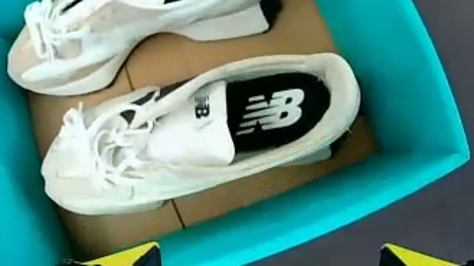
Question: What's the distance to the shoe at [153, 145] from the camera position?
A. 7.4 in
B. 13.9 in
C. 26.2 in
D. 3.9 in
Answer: A

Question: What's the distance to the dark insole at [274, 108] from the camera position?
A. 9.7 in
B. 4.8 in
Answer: A

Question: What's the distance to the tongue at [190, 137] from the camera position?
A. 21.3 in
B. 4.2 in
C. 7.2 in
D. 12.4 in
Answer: C

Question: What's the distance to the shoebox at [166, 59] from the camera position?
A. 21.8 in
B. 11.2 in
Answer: B

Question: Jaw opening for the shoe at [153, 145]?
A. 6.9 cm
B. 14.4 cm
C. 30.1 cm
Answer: A

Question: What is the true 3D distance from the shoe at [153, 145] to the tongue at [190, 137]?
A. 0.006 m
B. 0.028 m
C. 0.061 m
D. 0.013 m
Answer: B

